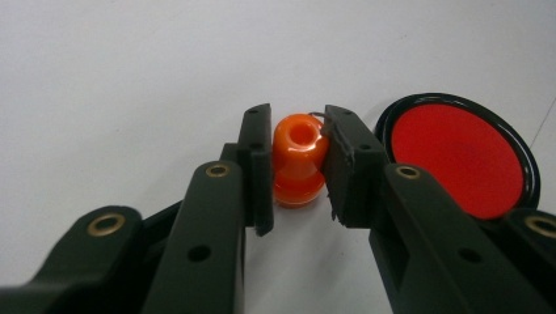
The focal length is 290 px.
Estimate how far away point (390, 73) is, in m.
0.156
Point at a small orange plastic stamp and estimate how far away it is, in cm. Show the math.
Pixel: (299, 144)
Opposite edges: (300, 114), (300, 206)
Apparent span = 206 - 114 = 92 px
Real span ≈ 3.4 cm
Distance = focal length · real span / apparent span = 290 · 3.4 / 92 = 10.7 cm
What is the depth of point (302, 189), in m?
0.103
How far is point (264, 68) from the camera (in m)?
0.150
